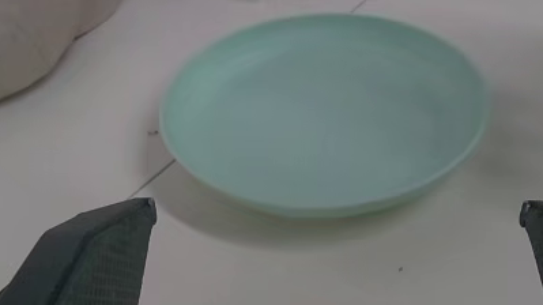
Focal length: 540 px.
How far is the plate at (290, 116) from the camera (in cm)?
29.7
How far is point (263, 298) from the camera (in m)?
0.233
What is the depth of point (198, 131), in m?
0.313
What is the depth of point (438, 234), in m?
0.252
